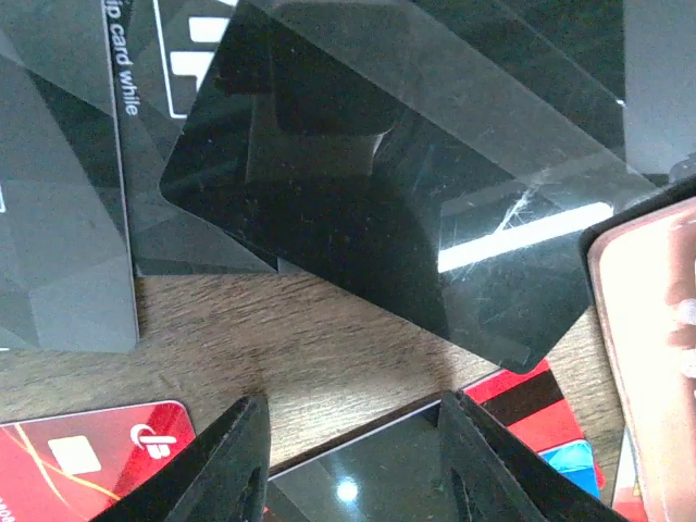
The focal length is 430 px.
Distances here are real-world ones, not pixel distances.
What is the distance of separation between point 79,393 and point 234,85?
0.071 metres

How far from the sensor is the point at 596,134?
7.5 cm

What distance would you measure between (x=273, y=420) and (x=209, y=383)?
0.017 m

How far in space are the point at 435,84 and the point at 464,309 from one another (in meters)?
0.044

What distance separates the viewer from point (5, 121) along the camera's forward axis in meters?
0.065

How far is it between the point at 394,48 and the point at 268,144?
1.00 inches

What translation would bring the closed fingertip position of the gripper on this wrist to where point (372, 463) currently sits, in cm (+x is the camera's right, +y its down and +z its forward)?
(0.4, 1.4, 0.9)

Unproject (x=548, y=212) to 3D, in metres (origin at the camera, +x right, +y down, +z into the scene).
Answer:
(0.037, -0.010, 0.080)

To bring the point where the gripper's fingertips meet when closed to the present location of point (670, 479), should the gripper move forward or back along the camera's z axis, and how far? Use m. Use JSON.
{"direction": "forward", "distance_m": 0.019}

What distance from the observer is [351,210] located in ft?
0.253

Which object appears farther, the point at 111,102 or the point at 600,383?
the point at 600,383

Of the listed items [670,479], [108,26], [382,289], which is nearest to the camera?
[108,26]

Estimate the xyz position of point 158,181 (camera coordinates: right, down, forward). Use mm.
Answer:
(-33, -14, 72)

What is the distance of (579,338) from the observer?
9.4cm

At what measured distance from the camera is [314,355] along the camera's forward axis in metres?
0.090

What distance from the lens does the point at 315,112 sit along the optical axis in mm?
69

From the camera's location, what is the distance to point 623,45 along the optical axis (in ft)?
0.229

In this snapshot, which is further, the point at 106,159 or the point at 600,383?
the point at 600,383

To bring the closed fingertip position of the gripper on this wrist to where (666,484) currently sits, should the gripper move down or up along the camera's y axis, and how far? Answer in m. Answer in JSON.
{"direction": "down", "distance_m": 0.025}

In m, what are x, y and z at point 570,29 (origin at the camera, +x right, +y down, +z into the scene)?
(0.035, -0.038, 0.068)

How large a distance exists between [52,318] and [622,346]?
115 mm

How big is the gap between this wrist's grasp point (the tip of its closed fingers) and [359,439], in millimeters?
9

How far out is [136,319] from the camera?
0.270 feet

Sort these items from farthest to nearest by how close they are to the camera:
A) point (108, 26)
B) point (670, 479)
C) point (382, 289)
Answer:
point (670, 479)
point (382, 289)
point (108, 26)

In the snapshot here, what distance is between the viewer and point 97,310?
8.0cm

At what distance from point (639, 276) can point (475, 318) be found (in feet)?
0.106
